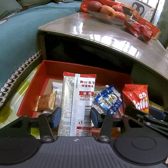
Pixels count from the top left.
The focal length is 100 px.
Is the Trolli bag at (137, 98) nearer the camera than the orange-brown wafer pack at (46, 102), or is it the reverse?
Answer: Trolli bag
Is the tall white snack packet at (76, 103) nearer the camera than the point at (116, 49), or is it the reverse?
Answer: tall white snack packet at (76, 103)
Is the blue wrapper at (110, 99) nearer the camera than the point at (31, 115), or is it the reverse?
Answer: point at (31, 115)
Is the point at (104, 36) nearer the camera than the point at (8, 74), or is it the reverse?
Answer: point at (8, 74)
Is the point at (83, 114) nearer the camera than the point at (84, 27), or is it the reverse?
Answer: point at (83, 114)
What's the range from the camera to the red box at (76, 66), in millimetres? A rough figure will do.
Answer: 278
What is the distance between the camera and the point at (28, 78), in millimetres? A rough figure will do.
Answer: 291
